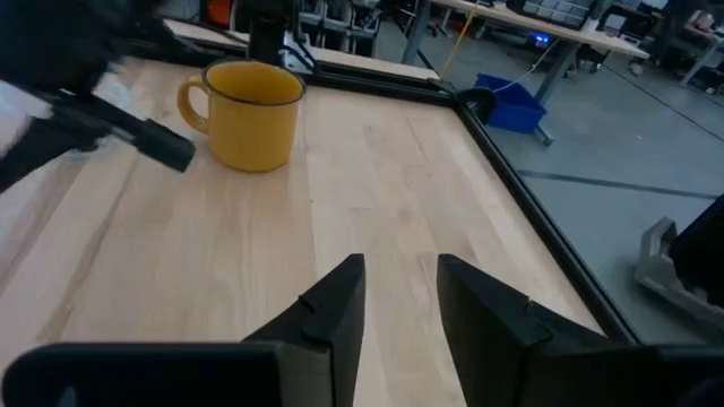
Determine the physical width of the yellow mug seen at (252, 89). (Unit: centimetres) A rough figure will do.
The yellow mug seen at (252, 89): about 14 centimetres.
